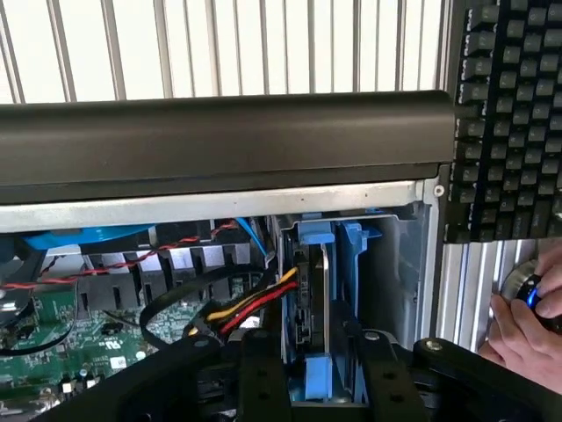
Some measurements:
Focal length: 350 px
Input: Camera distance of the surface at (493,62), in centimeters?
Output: 28.1 cm
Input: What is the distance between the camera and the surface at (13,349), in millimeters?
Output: 291 mm
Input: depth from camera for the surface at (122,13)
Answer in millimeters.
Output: 274 mm
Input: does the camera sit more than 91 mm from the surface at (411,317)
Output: yes
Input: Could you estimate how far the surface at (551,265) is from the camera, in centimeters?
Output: 34.4 cm
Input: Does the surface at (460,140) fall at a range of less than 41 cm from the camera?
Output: yes
